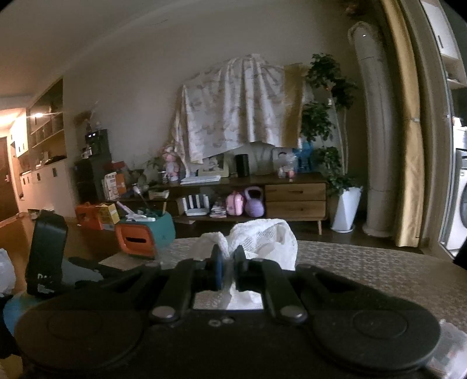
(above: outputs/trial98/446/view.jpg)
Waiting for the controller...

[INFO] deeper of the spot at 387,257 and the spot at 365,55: the spot at 365,55
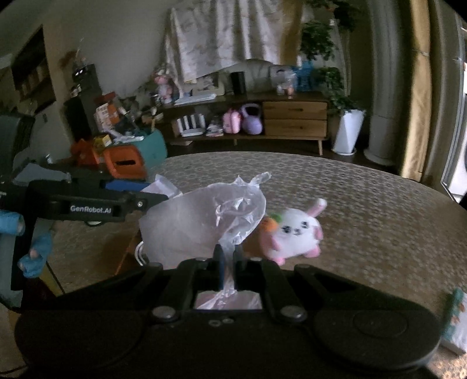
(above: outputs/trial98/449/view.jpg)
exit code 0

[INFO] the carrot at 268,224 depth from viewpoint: 343 millimetres
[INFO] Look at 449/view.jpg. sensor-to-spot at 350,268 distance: 333 millimetres
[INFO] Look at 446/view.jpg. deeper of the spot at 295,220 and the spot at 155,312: the spot at 295,220
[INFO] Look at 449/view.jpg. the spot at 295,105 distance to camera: 1469 millimetres
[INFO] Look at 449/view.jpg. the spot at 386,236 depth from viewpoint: 369 millimetres
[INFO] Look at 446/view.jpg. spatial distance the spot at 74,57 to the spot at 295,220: 3939 millimetres
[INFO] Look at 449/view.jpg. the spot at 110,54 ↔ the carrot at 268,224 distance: 2653 millimetres
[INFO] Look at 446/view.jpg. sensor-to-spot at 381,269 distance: 489 millimetres
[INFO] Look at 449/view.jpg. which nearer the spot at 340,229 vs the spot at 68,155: the spot at 340,229
